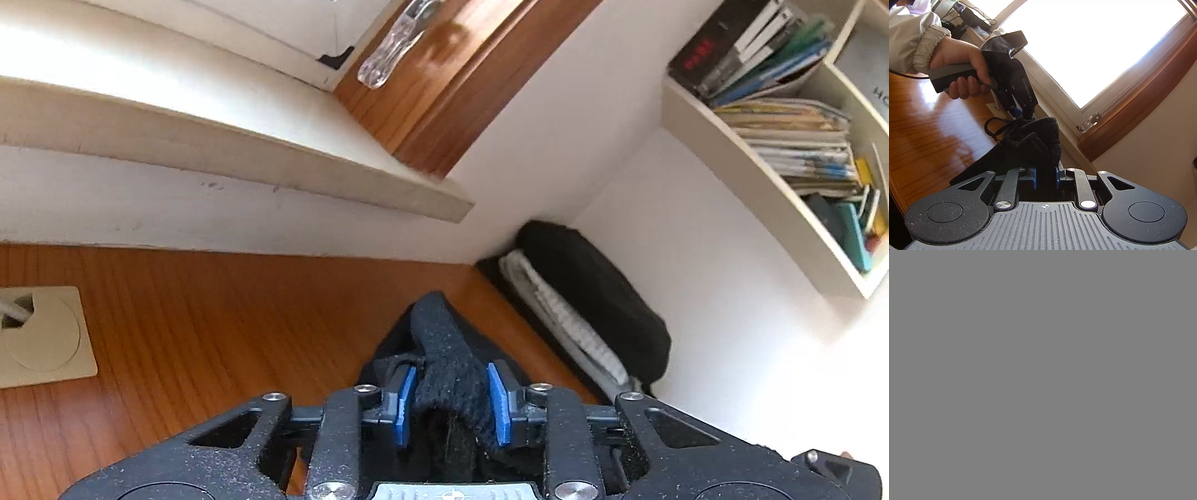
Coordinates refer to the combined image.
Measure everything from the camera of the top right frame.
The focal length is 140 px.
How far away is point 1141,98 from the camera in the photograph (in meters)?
0.381

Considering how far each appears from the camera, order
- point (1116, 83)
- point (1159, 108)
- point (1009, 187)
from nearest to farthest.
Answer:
point (1009, 187) < point (1159, 108) < point (1116, 83)

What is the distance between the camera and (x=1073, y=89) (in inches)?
22.01

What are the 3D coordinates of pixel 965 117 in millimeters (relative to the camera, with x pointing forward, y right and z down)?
(317, -189, -49)

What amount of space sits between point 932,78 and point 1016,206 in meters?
0.220

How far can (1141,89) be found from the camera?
15.05 inches

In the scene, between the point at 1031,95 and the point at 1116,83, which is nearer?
the point at 1031,95

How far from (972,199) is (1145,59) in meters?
0.710

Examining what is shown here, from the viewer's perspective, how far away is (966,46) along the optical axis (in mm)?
166

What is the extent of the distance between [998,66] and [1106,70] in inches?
19.32

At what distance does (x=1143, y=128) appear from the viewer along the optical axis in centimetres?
41.4

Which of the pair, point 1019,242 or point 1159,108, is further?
point 1159,108

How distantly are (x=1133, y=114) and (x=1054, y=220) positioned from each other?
464 mm

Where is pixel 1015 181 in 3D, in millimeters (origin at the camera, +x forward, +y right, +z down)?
(83, -16, 26)

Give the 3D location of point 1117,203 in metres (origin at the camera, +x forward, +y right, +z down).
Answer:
(0.057, 0.036, 0.032)

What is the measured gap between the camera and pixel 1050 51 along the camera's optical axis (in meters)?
0.543

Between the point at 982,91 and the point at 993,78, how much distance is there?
0.027 m

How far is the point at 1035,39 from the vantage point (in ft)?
1.773

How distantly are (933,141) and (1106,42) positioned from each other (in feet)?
2.275

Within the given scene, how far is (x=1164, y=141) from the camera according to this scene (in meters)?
0.399

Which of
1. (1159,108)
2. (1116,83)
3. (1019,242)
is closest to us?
(1019,242)

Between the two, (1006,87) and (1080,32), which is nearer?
(1006,87)

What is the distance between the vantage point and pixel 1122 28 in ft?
1.455
